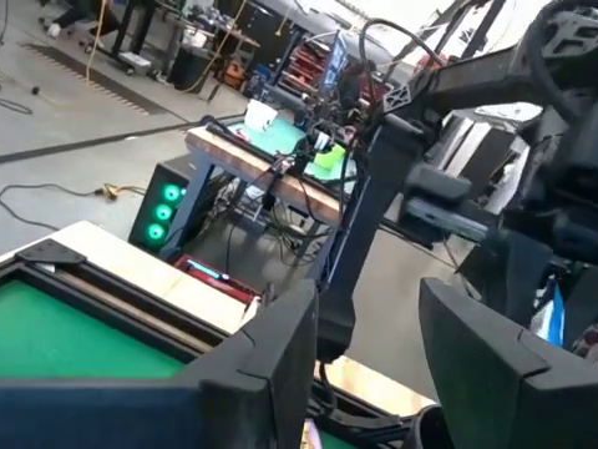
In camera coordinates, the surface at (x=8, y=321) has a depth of 19 in.
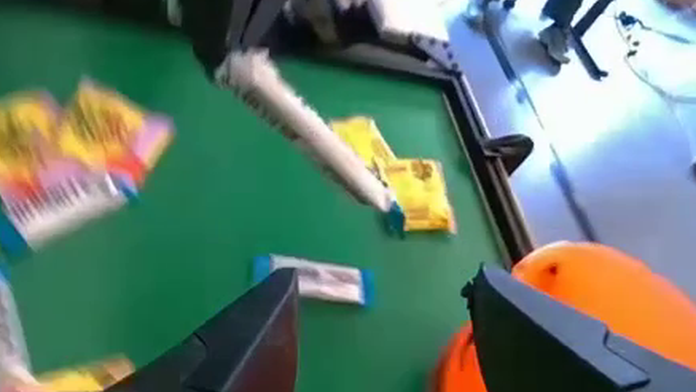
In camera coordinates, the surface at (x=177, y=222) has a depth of 15 in.
